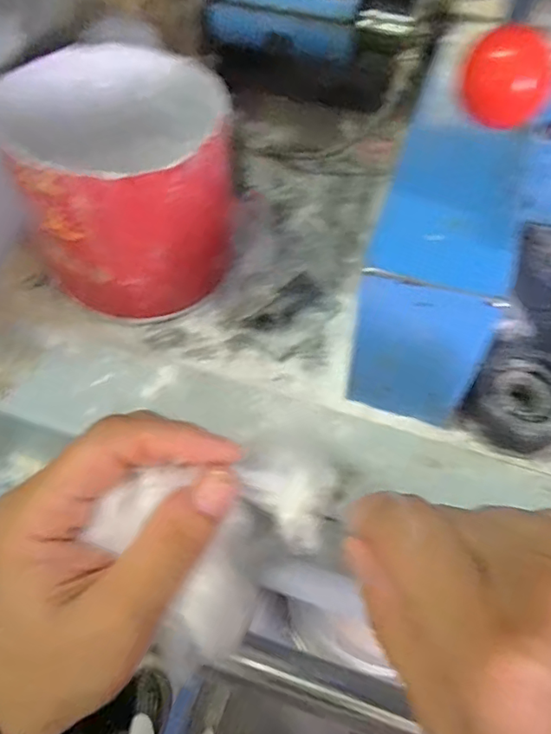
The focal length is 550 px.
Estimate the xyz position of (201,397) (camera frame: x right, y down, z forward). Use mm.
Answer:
(-35, 15, 261)

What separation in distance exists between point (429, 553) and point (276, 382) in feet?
0.469

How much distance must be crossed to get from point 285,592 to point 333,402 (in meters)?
0.090

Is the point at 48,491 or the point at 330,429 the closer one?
the point at 48,491

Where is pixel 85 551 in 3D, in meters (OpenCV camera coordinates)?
(-0.062, 0.060, 0.181)

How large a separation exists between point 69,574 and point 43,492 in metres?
0.028

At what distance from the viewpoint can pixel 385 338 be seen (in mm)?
211

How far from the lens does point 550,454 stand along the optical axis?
24.5 cm

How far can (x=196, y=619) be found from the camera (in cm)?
18.9

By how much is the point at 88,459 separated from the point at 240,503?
0.172ft

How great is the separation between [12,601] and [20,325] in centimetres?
15.7

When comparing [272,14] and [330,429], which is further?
[272,14]

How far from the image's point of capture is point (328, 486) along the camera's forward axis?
0.190 metres

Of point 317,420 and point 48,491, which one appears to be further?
point 317,420

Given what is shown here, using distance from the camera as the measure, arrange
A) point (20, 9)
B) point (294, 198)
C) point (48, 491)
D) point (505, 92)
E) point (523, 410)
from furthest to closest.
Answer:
point (294, 198) → point (20, 9) → point (523, 410) → point (48, 491) → point (505, 92)

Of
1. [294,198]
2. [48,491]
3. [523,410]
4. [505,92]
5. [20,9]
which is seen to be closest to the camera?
[505,92]

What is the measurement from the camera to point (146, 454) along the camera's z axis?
0.185 m

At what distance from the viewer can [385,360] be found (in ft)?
0.730

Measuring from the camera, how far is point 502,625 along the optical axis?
122 millimetres

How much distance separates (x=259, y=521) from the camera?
0.196 meters

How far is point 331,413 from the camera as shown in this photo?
0.841 ft

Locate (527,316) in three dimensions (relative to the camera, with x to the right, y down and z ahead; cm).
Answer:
(13.6, -2.7, 28.9)

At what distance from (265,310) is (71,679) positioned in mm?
185
